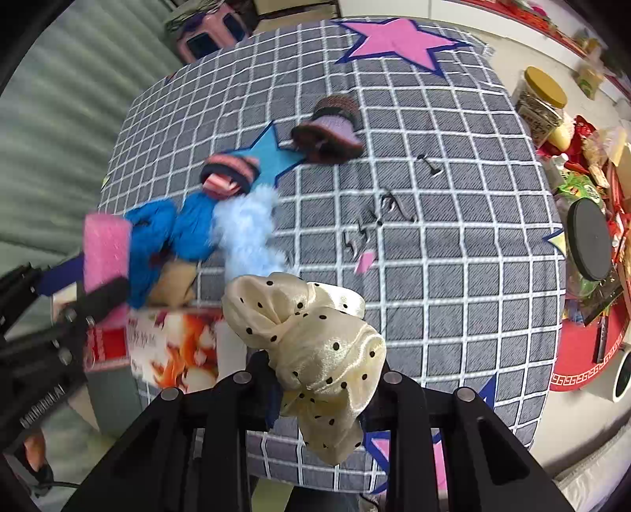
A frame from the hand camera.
Relative to the point at column 435, row 114, the point at column 133, row 166 is further back by twelve centimetres.
Relative to the camera, the point at column 518, row 198 sits at a depth of twenty centimetres.
The straight-line distance between the point at column 478, row 381 and the point at column 435, row 114 is thirty-one centimetres.
From the camera's viewpoint, the closer of the point at column 188, row 277 and the point at column 478, row 381 is the point at column 478, row 381.
